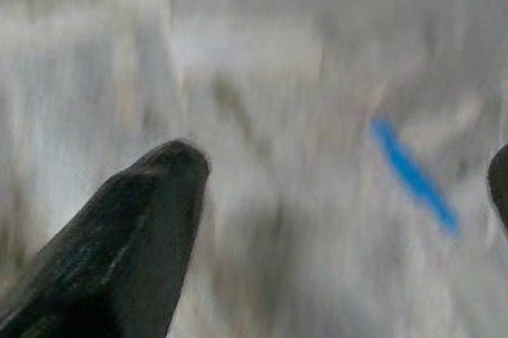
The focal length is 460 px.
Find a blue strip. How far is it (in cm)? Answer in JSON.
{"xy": [413, 176], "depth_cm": 77.2}
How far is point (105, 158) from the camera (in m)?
0.721
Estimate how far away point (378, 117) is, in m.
0.800
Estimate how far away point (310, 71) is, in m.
0.811
